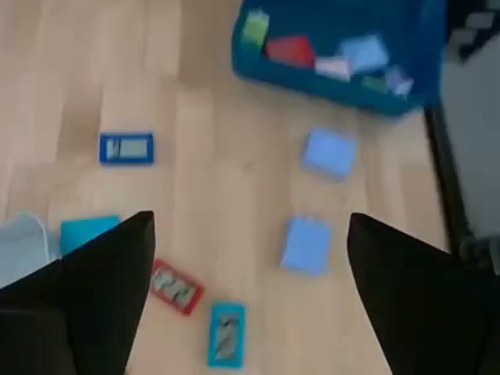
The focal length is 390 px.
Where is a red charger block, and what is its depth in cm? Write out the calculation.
Location: (297, 49)
Edge pixels: (266, 51), (313, 51)
Size in pixels = 313 - 266 = 47 px
True size ~ 6.4 cm
Distance from the camera = focal length * true size / size in pixels = 390 * 6.4 / 47 = 53.1 cm
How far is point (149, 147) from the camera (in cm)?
46.5
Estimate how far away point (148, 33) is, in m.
0.533
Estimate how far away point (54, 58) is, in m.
0.509
